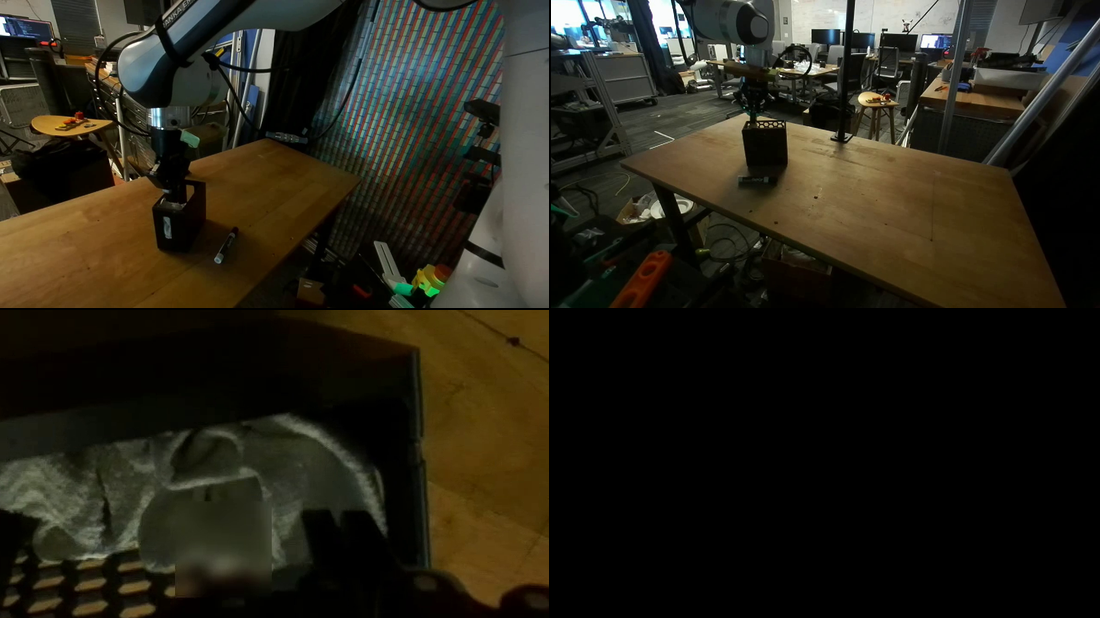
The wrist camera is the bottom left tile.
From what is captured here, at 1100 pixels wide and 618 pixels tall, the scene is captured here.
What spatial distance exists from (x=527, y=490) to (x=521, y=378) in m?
0.058

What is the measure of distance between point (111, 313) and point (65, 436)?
0.466 feet

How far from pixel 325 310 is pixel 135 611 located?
154mm

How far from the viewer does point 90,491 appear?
216 mm

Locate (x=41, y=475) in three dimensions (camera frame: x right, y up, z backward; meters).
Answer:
(-0.073, -0.004, -0.205)

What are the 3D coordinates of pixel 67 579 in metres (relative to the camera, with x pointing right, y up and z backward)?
(-0.072, -0.040, -0.230)

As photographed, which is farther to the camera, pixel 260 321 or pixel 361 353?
pixel 260 321

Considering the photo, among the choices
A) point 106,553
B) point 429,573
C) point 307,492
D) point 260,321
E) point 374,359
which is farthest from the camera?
point 260,321

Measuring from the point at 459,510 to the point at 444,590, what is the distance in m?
0.222

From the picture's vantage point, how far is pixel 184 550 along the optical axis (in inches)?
8.71

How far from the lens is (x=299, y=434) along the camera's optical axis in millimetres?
197

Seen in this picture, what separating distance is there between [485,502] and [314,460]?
0.571 feet

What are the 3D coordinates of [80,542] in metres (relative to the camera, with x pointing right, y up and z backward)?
(-0.066, -0.026, -0.224)

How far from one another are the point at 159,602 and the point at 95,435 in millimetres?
81

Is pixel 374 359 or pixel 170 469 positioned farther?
pixel 170 469

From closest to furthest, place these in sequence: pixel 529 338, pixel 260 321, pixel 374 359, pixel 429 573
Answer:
pixel 429 573 → pixel 374 359 → pixel 260 321 → pixel 529 338

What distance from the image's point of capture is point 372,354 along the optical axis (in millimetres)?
177

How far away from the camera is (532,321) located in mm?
324

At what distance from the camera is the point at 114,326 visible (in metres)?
0.279

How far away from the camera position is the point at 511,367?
32.8 cm

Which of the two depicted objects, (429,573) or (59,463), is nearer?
(429,573)

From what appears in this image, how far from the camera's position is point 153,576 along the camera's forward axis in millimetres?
228

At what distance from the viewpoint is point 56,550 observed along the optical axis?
0.240m
